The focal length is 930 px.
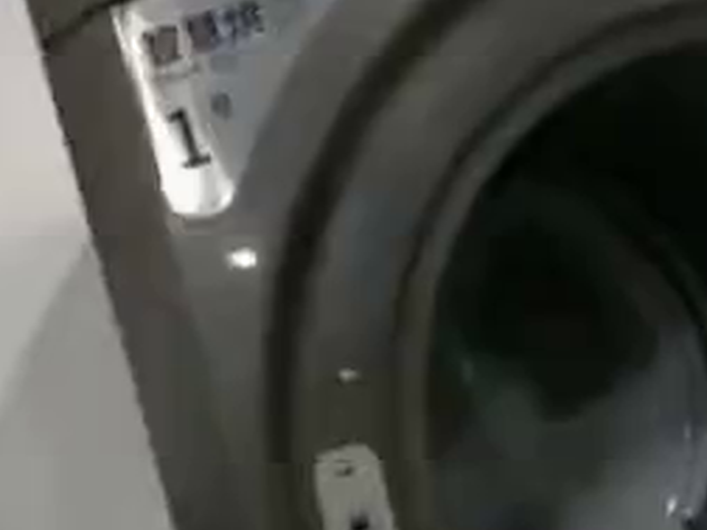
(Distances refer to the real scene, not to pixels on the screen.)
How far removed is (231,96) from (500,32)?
0.14 metres

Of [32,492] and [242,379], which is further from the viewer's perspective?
[32,492]

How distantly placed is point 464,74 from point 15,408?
2.659ft

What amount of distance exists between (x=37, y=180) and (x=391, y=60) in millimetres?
786

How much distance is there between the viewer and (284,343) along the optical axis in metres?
0.46

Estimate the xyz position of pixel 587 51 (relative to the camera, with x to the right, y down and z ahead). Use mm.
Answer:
(118, -108, 513)

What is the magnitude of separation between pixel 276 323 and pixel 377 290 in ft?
0.17

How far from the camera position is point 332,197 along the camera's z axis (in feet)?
1.55

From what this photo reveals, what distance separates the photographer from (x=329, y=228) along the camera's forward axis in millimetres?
470

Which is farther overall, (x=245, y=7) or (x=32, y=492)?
(x=32, y=492)

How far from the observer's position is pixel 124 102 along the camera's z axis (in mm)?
467

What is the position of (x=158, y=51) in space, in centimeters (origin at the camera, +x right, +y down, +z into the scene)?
(-10.0, -10.7, 47.1)

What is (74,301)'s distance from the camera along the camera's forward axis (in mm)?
1128

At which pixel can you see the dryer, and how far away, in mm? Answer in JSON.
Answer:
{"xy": [242, 309], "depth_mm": 458}

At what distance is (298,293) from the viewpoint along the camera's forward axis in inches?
18.31

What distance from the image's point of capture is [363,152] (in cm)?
47.5

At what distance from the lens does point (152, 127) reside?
1.525ft
